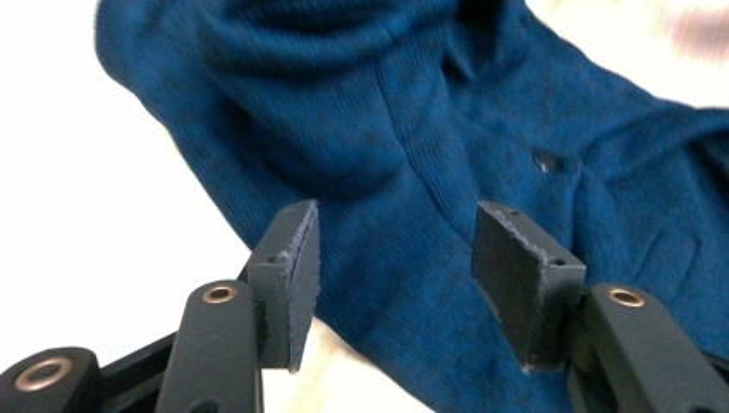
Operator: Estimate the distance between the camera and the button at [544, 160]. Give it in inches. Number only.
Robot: 6.7
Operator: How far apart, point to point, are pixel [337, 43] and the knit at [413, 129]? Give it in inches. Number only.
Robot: 1.9
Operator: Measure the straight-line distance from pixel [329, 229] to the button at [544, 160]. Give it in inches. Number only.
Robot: 4.0
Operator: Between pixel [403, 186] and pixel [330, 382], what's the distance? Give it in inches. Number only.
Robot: 3.2
